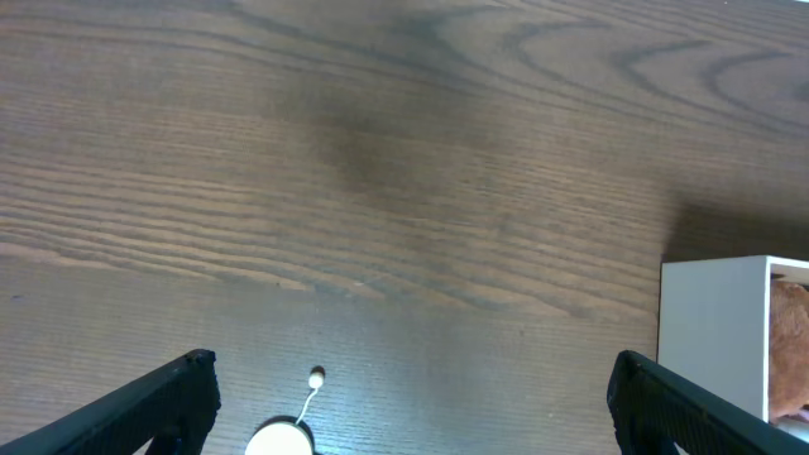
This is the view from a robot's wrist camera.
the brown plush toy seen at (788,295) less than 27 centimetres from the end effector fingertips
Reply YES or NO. NO
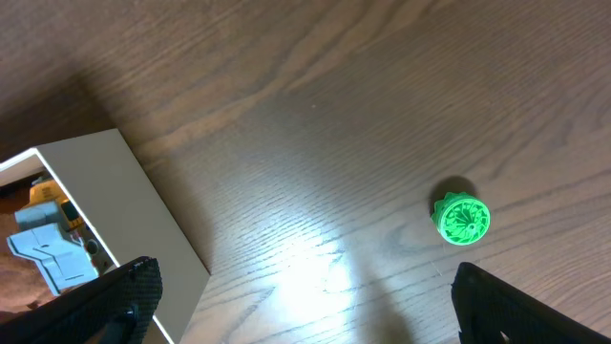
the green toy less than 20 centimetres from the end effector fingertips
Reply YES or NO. NO
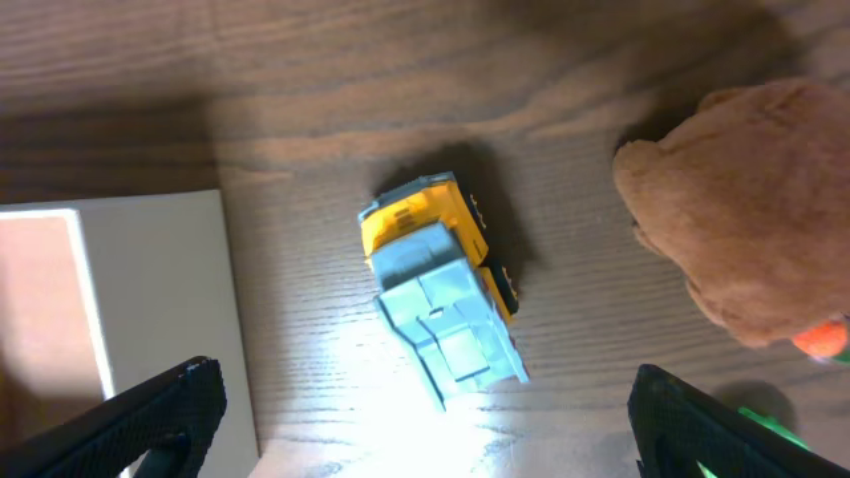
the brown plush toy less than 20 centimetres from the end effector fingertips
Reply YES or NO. YES
